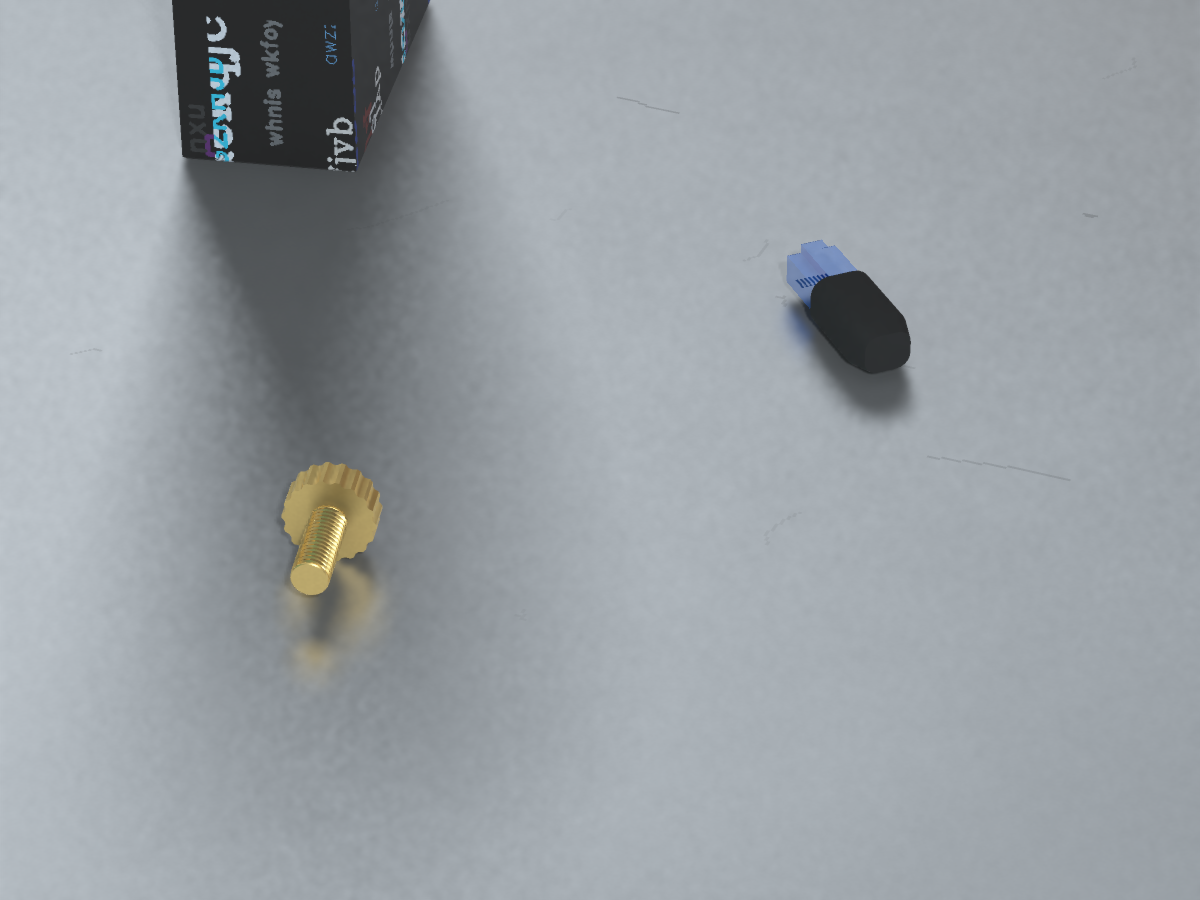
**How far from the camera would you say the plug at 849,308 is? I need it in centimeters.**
Approx. 95.5 cm.

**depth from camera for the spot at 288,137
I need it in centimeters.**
Approx. 102.5 cm.

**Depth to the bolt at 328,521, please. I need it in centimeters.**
Approx. 88.7 cm.

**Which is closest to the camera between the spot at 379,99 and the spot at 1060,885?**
The spot at 1060,885.

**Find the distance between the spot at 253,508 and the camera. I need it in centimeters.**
Approx. 91.5 cm.

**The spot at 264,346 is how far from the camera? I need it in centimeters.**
Approx. 96.6 cm.

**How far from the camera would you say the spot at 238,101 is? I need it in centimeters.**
Approx. 102.2 cm.

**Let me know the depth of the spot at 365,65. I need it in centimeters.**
Approx. 102.7 cm.

